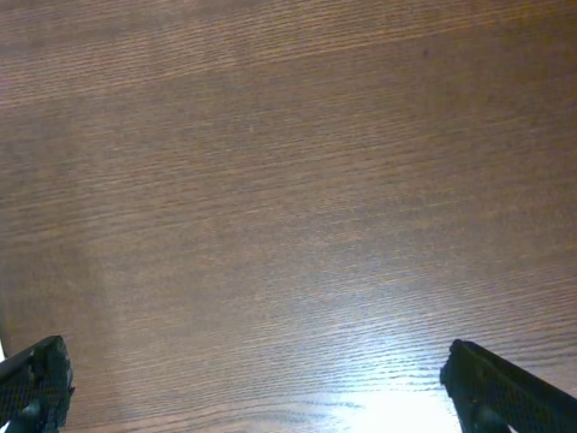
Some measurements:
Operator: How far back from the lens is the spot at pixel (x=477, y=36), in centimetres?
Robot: Approx. 30.7 cm
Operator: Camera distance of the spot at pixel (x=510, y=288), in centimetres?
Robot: Approx. 31.9 cm
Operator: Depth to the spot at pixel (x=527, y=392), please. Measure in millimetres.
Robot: Approx. 72 mm
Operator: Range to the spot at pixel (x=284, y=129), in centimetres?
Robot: Approx. 29.2 cm
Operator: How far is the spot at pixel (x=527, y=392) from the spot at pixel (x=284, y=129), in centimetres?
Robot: Approx. 24.4 cm
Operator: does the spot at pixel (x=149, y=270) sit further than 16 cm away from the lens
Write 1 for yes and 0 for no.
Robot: 1
